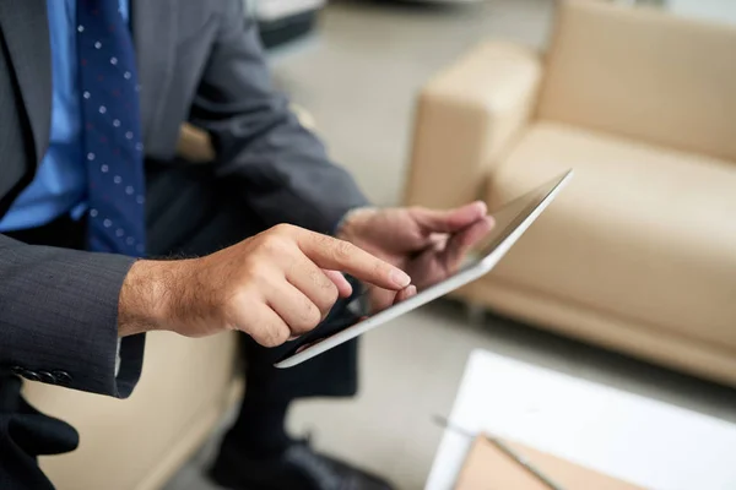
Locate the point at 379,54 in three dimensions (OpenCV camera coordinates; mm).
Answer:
(57, -929, 3404)

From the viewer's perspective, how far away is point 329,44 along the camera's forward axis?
3488mm

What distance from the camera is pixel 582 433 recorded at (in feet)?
2.94

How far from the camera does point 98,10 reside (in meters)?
0.83

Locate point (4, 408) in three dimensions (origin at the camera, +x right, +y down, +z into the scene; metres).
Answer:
(-0.37, 0.17, 0.72)

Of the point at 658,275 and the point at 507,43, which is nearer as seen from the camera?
the point at 658,275

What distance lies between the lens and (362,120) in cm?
266

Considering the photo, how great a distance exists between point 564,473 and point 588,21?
4.07 ft

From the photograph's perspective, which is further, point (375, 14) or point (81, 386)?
point (375, 14)

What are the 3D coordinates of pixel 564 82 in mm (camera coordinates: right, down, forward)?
(487, -402, 1730)

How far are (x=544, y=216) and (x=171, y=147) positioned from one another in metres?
0.73

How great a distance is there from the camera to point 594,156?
5.08 feet

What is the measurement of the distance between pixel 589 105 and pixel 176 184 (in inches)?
43.4

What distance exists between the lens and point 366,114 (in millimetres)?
2713

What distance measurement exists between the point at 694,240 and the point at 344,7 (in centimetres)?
322

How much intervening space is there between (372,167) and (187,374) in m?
1.39

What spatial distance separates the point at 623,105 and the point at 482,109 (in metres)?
0.48

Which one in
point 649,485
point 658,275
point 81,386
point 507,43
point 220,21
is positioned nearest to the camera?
point 81,386

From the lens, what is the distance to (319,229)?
0.98m

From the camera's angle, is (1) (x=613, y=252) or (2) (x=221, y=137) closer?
(2) (x=221, y=137)

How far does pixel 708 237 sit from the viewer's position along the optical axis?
132 cm

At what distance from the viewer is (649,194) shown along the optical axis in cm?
141

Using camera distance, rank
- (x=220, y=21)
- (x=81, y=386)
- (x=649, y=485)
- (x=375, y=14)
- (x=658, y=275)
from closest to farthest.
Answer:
1. (x=81, y=386)
2. (x=649, y=485)
3. (x=220, y=21)
4. (x=658, y=275)
5. (x=375, y=14)
